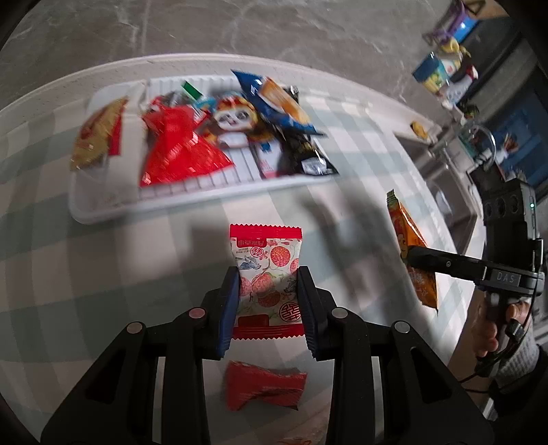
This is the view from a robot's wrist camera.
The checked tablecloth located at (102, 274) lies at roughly 0.131 m from the camera.
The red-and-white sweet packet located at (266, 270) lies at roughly 0.116 m from the camera.
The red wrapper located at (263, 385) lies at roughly 0.126 m from the camera.
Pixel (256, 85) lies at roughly 0.200 m from the camera.
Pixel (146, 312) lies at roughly 0.135 m from the camera.
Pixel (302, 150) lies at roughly 0.212 m from the camera.
